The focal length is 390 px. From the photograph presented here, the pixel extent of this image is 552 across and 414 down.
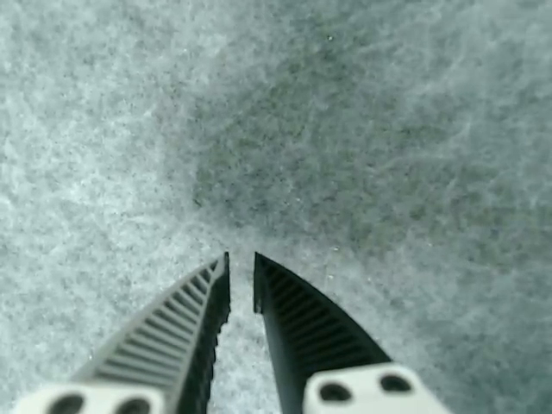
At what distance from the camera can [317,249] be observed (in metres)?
0.119

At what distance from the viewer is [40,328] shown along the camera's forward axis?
14.3cm

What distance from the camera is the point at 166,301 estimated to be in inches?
3.85

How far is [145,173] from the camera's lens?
12.2 centimetres

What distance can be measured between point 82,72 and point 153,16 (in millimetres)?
28

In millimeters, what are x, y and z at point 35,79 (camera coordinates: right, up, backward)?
(-70, 38, -120)

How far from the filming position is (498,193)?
0.108 m

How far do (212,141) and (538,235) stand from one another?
9.5 centimetres

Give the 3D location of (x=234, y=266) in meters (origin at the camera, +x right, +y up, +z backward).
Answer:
(-0.010, -0.020, -0.125)

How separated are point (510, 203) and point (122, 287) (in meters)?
0.121

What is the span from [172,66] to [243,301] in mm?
75

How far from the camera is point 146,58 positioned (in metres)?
0.114

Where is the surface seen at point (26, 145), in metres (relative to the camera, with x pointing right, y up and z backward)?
(-0.077, 0.019, -0.126)

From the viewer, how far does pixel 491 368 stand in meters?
0.119

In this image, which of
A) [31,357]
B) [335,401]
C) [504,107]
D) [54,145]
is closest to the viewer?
[335,401]

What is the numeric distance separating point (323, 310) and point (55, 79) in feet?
0.337

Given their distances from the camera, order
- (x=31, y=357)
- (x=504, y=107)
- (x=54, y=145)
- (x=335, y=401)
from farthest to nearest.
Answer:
1. (x=31, y=357)
2. (x=54, y=145)
3. (x=504, y=107)
4. (x=335, y=401)

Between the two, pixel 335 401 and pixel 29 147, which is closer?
pixel 335 401

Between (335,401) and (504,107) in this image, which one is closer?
(335,401)

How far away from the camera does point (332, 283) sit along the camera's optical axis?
0.397 feet

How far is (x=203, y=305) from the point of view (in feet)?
0.319

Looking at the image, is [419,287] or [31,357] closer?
[419,287]

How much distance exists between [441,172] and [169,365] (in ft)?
0.277
